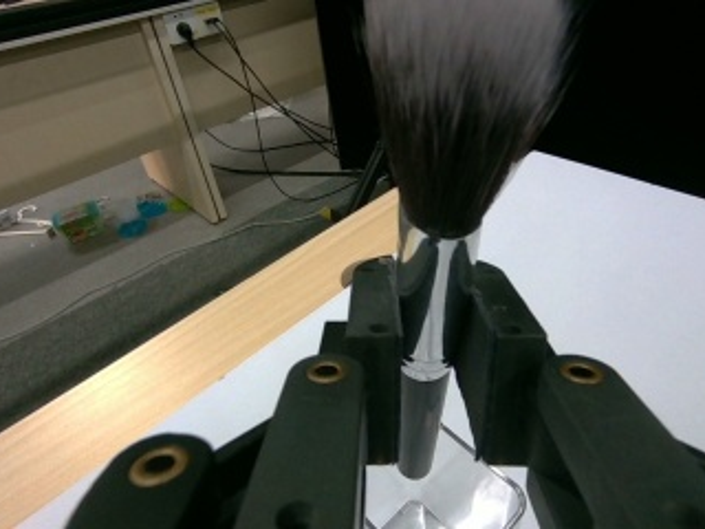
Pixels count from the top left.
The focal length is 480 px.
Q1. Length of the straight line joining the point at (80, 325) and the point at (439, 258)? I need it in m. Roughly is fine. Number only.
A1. 1.56

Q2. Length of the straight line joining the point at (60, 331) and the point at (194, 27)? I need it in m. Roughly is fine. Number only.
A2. 0.94

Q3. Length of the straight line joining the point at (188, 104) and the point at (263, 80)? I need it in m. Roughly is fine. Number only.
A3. 0.26

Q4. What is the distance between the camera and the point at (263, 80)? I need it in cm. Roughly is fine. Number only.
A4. 159

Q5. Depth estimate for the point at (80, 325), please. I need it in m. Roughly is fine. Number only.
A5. 1.42

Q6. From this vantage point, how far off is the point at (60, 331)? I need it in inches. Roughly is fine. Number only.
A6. 55

